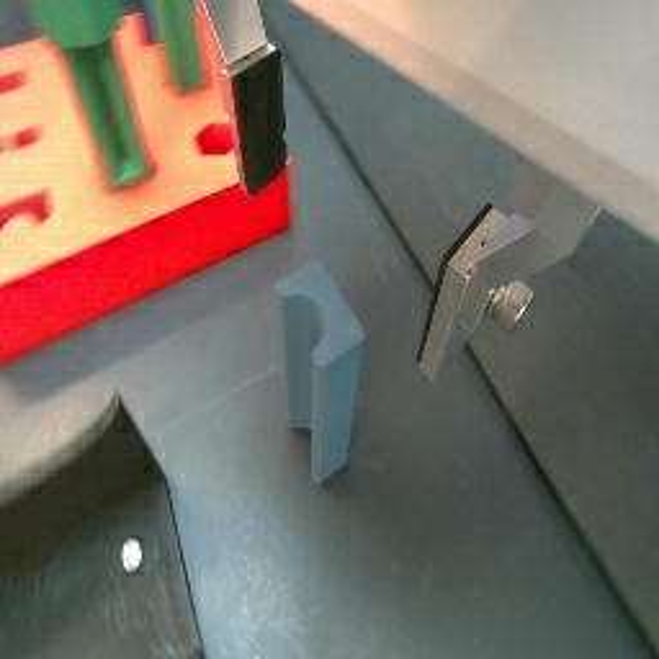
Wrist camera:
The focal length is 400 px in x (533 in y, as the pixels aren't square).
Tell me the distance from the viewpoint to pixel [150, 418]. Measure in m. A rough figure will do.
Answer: 0.26
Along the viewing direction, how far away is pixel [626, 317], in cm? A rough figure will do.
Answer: 22
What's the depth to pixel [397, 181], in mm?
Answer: 333
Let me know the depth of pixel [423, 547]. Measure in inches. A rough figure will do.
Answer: 9
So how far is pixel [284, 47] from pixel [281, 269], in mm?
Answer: 253
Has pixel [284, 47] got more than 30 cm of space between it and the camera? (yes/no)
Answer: Yes.
